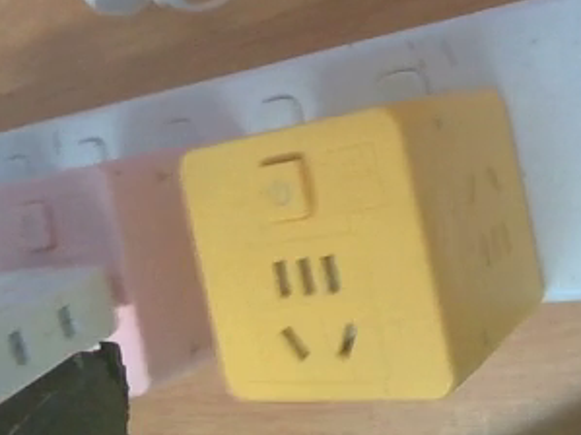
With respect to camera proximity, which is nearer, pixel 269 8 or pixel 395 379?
pixel 395 379

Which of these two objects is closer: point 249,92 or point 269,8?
point 249,92

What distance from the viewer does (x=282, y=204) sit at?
161 mm

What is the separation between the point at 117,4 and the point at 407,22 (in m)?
0.11

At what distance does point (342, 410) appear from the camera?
0.909 ft

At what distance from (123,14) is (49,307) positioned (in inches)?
5.83

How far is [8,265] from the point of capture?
0.22 metres

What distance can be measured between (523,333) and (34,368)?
140 millimetres

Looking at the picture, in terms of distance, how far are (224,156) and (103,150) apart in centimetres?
11.6

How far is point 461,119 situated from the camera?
0.17 m

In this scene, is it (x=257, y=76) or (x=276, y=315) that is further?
(x=257, y=76)

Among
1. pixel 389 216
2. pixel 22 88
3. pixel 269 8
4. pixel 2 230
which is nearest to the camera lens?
pixel 389 216

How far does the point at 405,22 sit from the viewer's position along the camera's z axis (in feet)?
0.76

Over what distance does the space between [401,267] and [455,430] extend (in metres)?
0.12

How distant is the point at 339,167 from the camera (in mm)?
153

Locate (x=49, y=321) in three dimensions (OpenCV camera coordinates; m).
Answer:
(-0.051, 0.022, 0.171)

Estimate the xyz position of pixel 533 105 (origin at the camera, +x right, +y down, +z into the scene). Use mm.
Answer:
(61, -28, 186)

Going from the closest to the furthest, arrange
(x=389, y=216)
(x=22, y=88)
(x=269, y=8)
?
(x=389, y=216) → (x=269, y=8) → (x=22, y=88)

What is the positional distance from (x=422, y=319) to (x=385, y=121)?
0.127 feet

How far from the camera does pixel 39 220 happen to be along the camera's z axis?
0.21 meters

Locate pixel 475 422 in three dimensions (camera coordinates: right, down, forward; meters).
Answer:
(0.059, 0.065, 0.249)

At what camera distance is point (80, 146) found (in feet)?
0.91

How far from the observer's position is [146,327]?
19.7 centimetres
